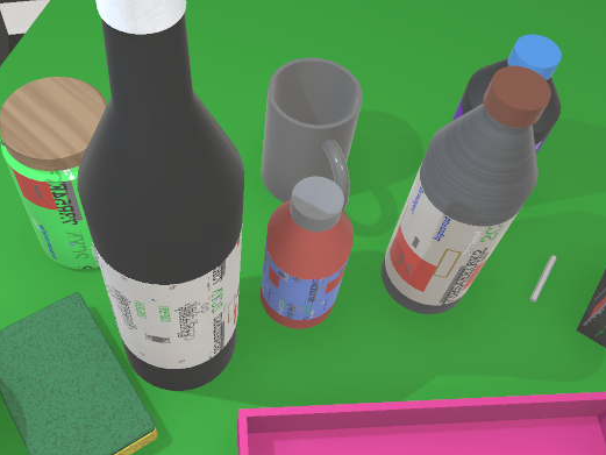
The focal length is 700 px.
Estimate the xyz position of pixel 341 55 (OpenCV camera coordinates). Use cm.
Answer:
(3.5, -15.5, 63.6)

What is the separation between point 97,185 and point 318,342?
235 millimetres

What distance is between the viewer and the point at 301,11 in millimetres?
662

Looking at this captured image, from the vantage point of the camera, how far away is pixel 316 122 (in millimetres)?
552

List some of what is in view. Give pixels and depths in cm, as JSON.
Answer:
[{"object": "bottle", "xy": [306, 254], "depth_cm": 41.2}, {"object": "jar", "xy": [51, 160], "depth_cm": 38.9}]

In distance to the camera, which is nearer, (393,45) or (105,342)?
(105,342)

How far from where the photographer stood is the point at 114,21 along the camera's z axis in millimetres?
227

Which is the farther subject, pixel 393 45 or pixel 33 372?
pixel 393 45

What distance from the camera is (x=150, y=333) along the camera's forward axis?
1.245ft

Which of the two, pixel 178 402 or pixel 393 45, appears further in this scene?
pixel 393 45

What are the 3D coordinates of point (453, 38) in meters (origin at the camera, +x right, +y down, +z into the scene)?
(0.140, -0.176, 0.662)

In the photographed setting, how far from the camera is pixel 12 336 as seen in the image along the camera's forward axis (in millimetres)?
438

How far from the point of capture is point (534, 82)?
0.358 m

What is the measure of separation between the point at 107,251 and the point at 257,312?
0.188 m

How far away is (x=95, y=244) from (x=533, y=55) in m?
0.298

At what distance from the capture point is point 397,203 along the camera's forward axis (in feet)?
1.819

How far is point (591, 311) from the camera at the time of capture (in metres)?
0.498

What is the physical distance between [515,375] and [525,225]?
5.01 inches
